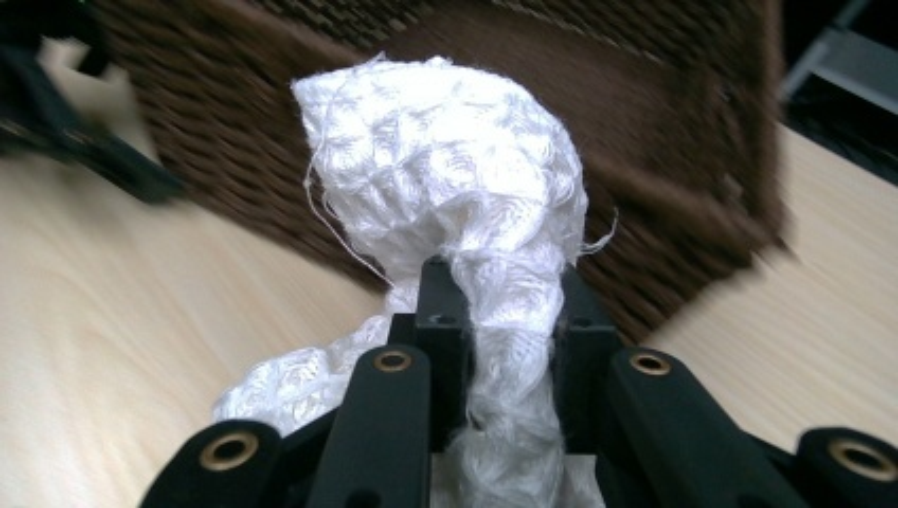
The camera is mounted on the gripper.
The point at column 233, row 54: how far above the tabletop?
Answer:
roughly 0.104 metres
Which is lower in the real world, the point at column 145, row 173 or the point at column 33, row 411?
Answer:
the point at column 33, row 411
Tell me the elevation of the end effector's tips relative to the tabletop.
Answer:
roughly 0.114 metres
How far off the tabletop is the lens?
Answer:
roughly 0.203 metres
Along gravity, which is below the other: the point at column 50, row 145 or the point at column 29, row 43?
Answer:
the point at column 50, row 145
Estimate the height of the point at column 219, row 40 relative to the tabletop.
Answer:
roughly 0.108 metres
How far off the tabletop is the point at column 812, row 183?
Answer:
roughly 0.000 metres
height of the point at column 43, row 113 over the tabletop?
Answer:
roughly 0.058 metres
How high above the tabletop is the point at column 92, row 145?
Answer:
roughly 0.046 metres
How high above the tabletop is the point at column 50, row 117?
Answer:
roughly 0.058 metres
